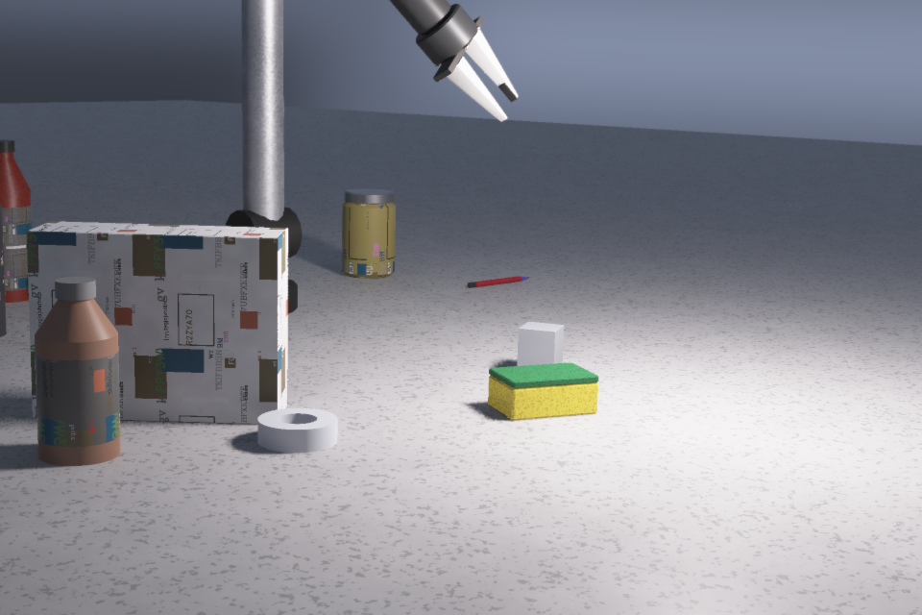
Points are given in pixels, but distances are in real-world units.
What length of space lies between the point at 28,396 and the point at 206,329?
8.05 inches

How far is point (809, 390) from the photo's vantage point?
1305mm

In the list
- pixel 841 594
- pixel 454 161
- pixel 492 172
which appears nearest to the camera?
pixel 841 594

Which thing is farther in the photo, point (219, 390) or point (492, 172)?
point (492, 172)

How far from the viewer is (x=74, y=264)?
3.627ft

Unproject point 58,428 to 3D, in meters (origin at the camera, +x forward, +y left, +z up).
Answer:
(1.001, 0.303, -0.091)

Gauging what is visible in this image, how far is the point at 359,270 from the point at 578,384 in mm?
730

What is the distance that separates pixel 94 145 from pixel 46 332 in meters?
3.260

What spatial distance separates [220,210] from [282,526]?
5.759 feet

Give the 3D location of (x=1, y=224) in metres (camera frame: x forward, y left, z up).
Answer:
(1.422, 0.491, 0.089)

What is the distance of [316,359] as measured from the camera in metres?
1.372

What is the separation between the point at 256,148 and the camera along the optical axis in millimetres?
1563

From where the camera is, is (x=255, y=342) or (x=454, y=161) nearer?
(x=255, y=342)

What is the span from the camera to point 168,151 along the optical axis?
3971 mm

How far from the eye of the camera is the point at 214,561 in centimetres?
82.8

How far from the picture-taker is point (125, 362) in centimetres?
112.1

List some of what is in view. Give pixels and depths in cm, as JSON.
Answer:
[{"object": "block", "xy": [540, 344], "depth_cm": 132.3}]

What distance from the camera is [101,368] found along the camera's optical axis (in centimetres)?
100.3
